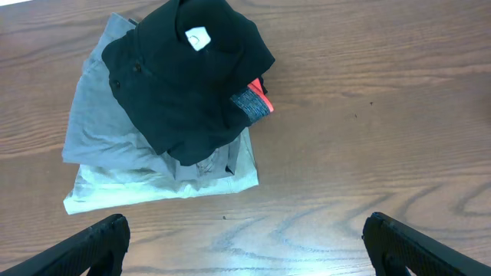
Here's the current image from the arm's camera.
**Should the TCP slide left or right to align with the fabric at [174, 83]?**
Pretty sure it's left.

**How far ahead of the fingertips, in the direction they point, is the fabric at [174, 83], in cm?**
Looks like 26.7 cm.

